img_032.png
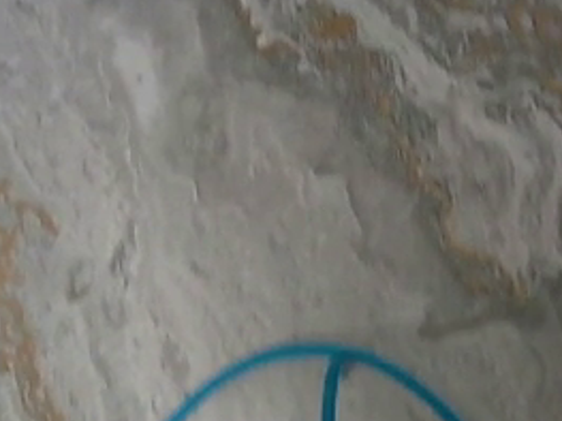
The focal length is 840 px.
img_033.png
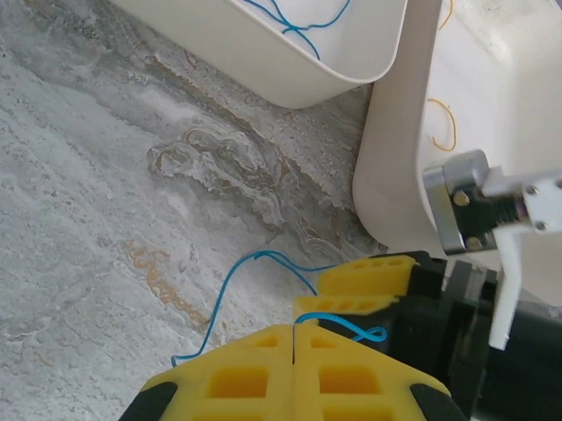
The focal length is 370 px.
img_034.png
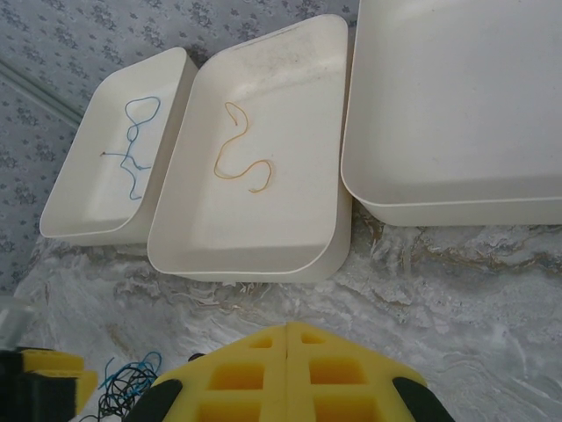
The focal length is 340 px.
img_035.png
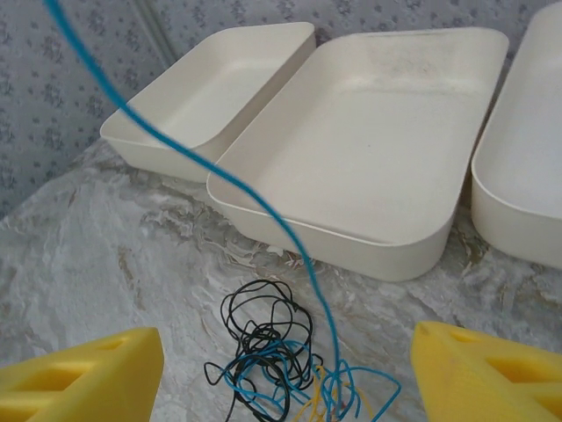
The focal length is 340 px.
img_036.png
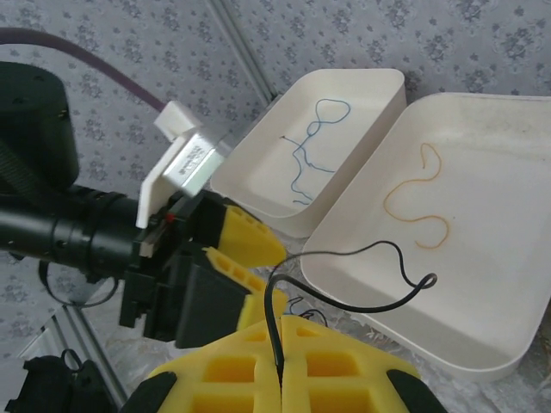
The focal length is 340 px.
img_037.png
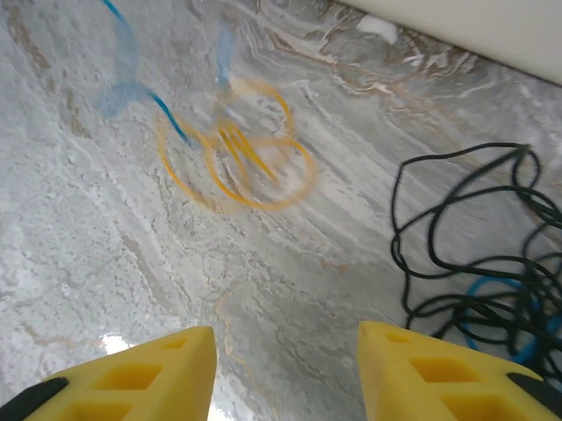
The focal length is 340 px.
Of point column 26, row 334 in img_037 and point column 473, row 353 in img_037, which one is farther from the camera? Point column 26, row 334 in img_037
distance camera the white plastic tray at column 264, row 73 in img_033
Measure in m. 0.24 m
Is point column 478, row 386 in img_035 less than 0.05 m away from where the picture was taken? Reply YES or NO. NO
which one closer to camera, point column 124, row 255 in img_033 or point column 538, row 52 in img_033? Point column 124, row 255 in img_033
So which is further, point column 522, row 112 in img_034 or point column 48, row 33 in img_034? Point column 48, row 33 in img_034
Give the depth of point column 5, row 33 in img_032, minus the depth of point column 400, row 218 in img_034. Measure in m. -0.18 m
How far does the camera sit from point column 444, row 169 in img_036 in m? 0.51 m
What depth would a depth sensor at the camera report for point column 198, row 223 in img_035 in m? 0.45 m
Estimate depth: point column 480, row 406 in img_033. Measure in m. 0.16 m
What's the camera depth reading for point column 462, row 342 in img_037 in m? 0.14 m
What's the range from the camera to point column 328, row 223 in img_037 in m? 0.16 m
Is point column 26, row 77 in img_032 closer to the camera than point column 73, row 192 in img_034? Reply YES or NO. YES
